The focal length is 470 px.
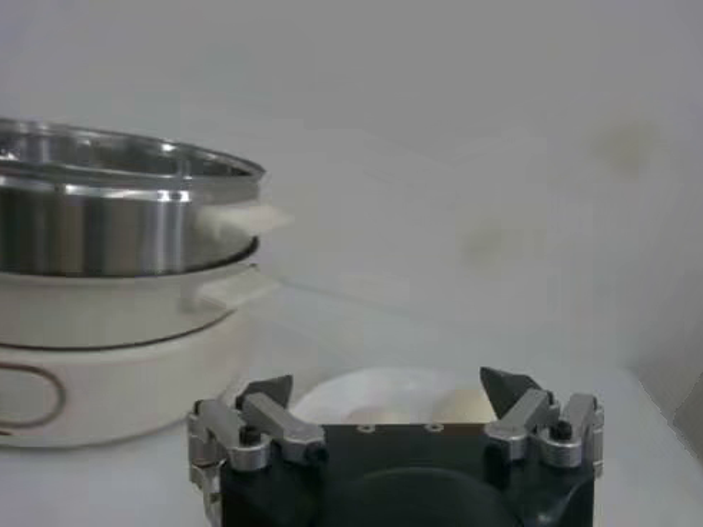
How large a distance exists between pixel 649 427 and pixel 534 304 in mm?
213

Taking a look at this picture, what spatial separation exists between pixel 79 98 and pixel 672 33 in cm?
85.2

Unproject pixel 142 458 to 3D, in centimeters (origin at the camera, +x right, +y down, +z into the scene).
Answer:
(-16.2, 15.2, 36.7)

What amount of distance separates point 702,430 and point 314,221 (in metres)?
0.641

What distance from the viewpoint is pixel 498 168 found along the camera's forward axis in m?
0.642

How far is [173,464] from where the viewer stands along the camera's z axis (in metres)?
0.370

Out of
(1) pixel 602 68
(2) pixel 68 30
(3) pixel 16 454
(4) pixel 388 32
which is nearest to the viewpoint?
(3) pixel 16 454

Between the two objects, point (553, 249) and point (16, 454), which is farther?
point (553, 249)

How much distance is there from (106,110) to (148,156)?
1.114 ft

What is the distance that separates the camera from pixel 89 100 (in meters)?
0.766

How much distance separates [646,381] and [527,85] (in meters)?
0.448

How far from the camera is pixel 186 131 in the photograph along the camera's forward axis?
73.4 centimetres

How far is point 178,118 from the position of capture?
73.8 cm

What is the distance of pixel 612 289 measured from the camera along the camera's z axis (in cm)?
63.8

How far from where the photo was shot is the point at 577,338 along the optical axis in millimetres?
665

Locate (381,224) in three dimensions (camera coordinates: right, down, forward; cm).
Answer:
(4.5, -5.8, 70.0)

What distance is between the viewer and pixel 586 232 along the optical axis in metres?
0.631

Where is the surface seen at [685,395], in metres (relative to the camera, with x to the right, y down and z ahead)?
(0.473, 0.188, 0.644)

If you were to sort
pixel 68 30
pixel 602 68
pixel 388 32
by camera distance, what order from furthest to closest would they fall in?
pixel 68 30
pixel 388 32
pixel 602 68

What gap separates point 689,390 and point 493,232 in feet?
1.166

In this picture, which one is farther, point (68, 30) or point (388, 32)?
point (68, 30)

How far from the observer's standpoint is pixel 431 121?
0.654m
